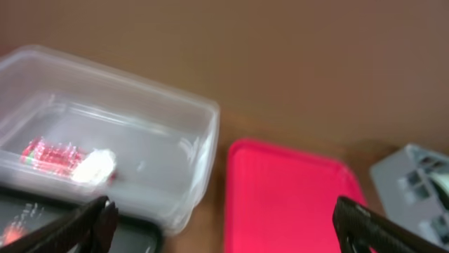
Query: Compute the distance along the gripper's forward axis from the finger tips to the red tray @ <285, 183>. (in inches) Format: JSON
Result: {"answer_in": 11.5}
Query: Does the black tray @ <27, 208> lie closer than 5.6 inches to the tips of the claw? Format: JSON
Result: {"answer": false}
Query: In image terms, is the red tray @ <285, 183> left of the end effector? Format: JSON
Result: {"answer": false}
